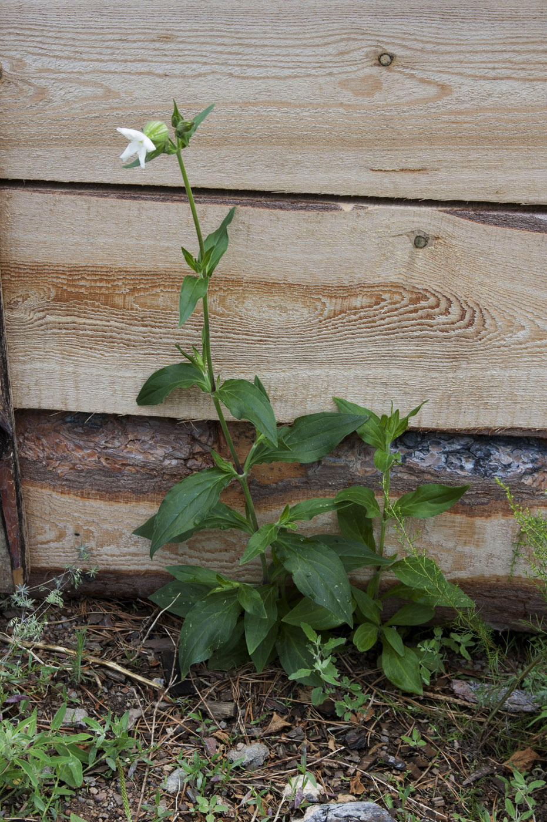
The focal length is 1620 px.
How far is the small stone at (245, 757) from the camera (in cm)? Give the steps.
Edges: (227, 756), (269, 754)
True size ≈ 3.5 cm
Apparent size = sqrt((269 - 227)^2 + (756 - 754)^2) = 42 px
Distance = focal length * true size / apparent size = 1620 * 3.5 / 42 = 135.0 cm
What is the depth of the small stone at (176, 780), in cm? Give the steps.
Edges: (185, 771), (166, 791)
True size ≈ 2.2 cm
Apparent size = sqrt((185 - 166)^2 + (791 - 771)^2) = 28 px
Distance = focal length * true size / apparent size = 1620 * 2.2 / 28 = 127.3 cm
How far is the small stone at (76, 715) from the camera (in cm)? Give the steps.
Edges: (63, 716), (88, 716)
True size ≈ 2.0 cm
Apparent size = 88 - 63 = 25 px
Distance = focal length * true size / apparent size = 1620 * 2.0 / 25 = 129.6 cm
